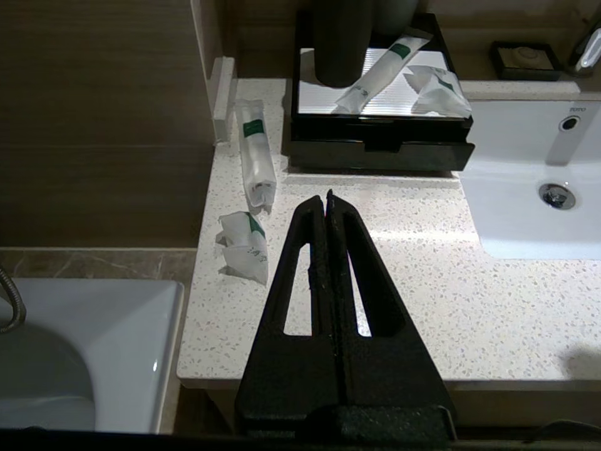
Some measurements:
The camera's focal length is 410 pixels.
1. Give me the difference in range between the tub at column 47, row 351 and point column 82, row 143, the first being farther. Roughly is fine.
Close to 0.16 m.
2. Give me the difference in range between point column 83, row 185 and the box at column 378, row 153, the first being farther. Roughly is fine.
Close to 0.12 m.
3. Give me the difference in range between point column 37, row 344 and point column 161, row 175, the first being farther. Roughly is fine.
Close to 0.09 m.
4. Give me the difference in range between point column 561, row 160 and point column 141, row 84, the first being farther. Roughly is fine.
Close to 0.26 m.
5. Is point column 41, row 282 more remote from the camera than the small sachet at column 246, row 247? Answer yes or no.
yes
